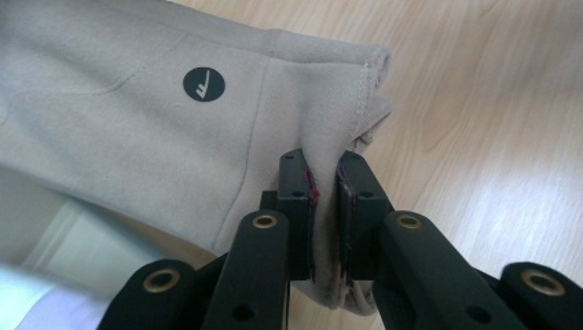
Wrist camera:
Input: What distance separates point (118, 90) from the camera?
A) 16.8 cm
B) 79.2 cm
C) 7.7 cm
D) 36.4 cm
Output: A
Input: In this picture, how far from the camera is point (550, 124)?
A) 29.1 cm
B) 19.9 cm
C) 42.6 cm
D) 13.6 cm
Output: B
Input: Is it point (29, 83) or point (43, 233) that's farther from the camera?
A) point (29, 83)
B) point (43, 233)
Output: B
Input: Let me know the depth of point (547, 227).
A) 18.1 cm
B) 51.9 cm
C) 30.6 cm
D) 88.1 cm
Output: A
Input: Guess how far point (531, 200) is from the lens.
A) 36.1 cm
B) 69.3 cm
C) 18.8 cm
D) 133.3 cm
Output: C
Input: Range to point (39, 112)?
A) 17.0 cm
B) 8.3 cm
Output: A
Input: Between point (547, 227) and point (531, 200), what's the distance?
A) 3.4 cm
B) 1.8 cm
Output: B
